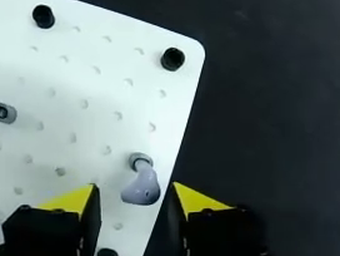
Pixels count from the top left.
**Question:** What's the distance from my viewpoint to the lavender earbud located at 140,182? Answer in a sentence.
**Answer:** The camera sees the lavender earbud located at 140,182 at a depth of 11.7 cm.

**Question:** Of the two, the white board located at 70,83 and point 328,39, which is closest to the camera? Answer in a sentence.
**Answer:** Looking at the white board located at 70,83 and point 328,39, the camera sits closer to the white board located at 70,83.

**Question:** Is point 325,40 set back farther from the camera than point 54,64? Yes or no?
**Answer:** Yes

